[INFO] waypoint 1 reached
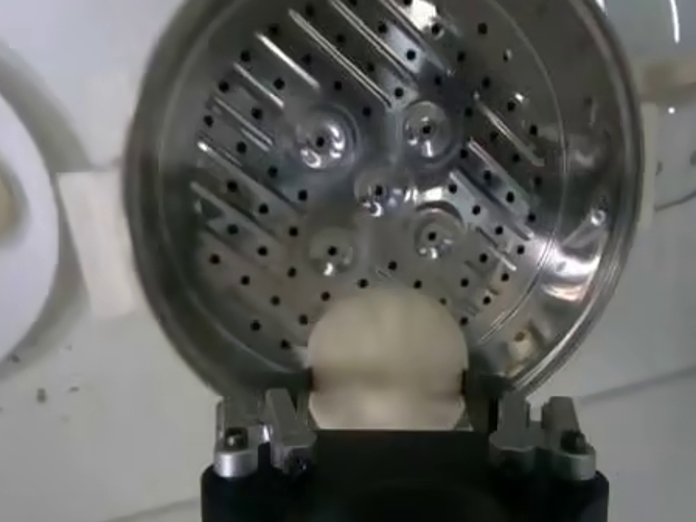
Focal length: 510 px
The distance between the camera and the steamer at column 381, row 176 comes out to 33.3 centimeters.
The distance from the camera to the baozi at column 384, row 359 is 23.0 centimeters.
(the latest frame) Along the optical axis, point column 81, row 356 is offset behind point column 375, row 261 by 13.0 centimeters.
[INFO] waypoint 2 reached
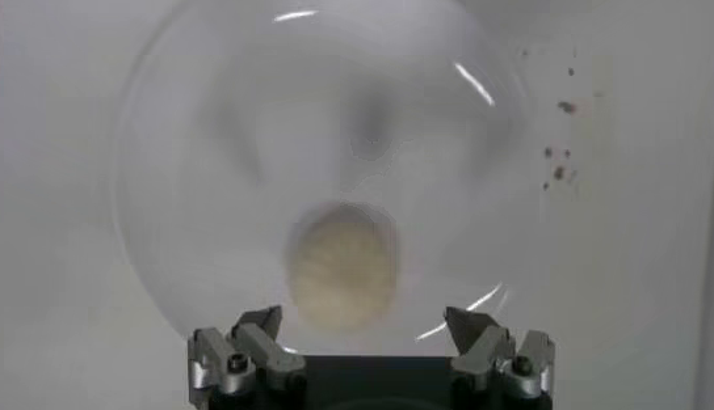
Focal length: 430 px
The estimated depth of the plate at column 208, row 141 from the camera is 31.3 centimeters.
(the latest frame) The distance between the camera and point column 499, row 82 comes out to 34.0 centimeters.
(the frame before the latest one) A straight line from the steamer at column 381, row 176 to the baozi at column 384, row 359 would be 14.3 centimeters long.
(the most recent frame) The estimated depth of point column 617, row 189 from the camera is 37.4 centimeters.
